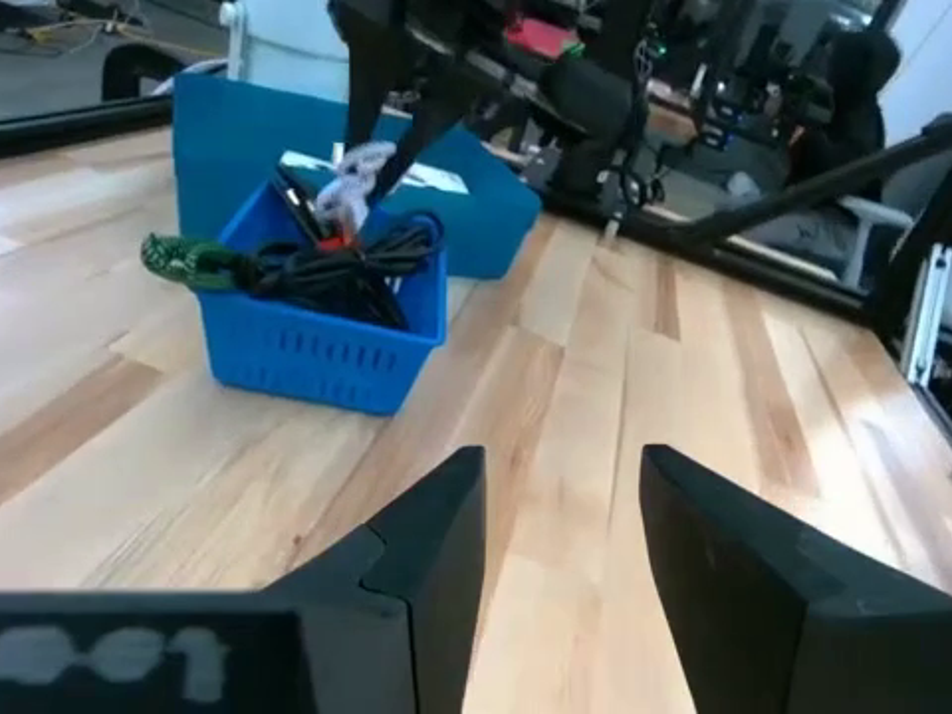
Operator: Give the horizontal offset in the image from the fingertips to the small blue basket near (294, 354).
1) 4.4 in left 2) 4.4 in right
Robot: 1) 4.4 in left
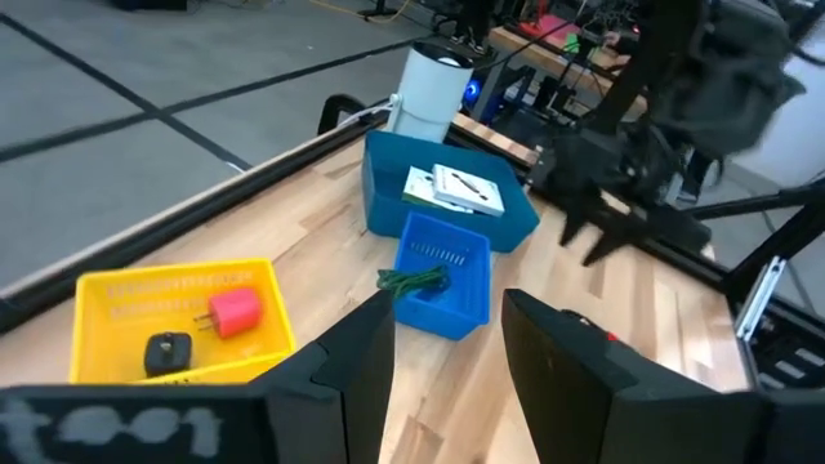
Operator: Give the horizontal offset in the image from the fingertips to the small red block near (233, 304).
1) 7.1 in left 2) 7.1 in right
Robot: 1) 7.1 in left
